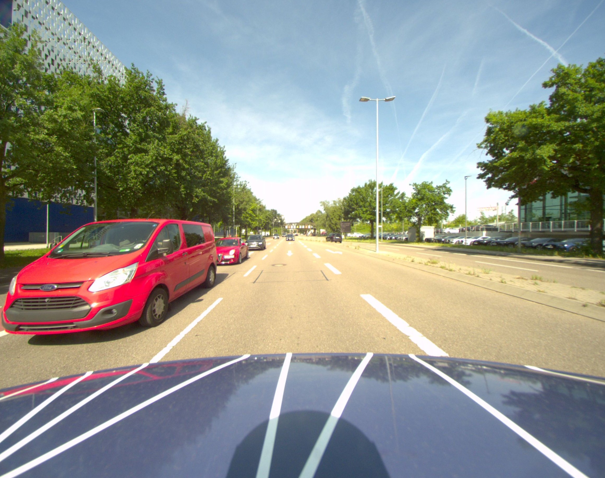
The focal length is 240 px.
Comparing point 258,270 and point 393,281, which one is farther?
point 258,270

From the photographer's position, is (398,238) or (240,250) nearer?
(240,250)

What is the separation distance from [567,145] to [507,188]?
397 cm

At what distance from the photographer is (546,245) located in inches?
824

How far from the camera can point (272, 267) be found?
11.9m

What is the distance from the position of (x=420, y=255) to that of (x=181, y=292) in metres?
16.2

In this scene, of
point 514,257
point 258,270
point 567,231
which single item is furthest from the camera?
point 567,231

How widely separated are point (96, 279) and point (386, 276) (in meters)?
8.22

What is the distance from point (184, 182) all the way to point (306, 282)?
17789 millimetres

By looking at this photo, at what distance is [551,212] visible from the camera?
5348cm

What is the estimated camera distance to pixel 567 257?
16.2 m

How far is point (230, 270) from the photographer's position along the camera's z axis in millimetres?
11248

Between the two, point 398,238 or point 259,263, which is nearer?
point 259,263

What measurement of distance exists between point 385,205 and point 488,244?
23.5m

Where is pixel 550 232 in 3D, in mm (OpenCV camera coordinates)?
(35514, -1059, 36583)

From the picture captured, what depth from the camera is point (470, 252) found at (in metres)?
21.1

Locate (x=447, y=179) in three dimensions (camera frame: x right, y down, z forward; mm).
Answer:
(19393, -8056, 33319)

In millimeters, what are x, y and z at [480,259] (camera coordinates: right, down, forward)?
(11155, 1293, 15844)

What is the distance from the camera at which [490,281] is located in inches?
276

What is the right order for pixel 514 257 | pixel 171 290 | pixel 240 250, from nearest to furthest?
pixel 171 290 < pixel 240 250 < pixel 514 257

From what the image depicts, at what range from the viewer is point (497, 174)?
59.1ft

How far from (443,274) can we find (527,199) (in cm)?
1628

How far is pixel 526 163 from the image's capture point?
15742 millimetres
